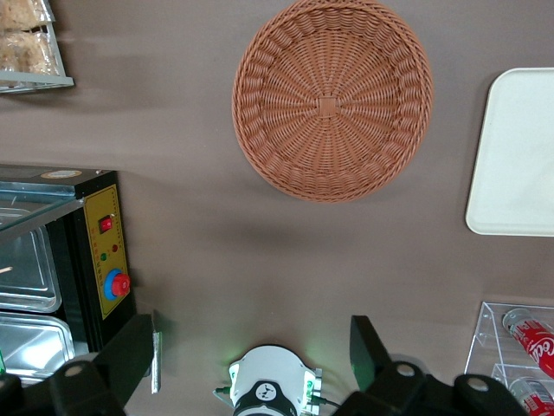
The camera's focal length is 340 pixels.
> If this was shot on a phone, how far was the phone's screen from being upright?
70 deg
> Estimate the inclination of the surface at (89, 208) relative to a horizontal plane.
89 deg
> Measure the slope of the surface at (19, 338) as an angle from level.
1 deg
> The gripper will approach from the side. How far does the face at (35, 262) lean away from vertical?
85 deg
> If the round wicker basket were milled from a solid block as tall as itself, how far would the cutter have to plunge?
47 mm
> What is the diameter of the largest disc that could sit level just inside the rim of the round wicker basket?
275 mm
